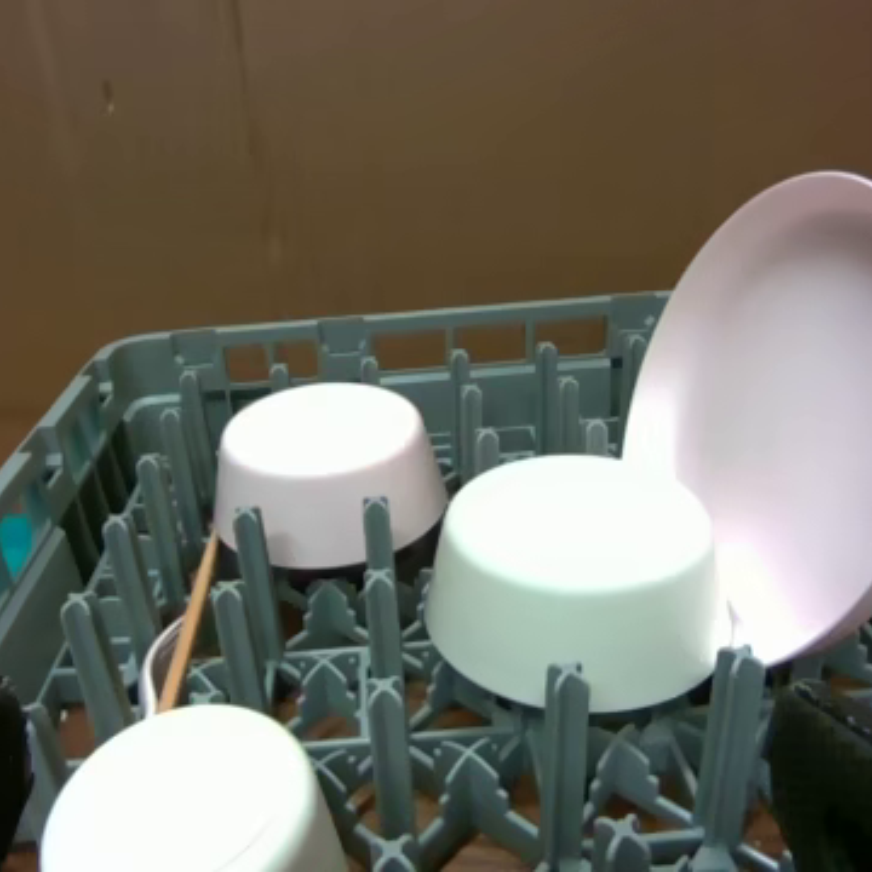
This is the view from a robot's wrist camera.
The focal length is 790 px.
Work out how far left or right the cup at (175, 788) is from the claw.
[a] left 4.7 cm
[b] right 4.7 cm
[a]
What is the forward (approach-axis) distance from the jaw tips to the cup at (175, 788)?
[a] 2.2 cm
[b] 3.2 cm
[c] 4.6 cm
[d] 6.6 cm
[c]
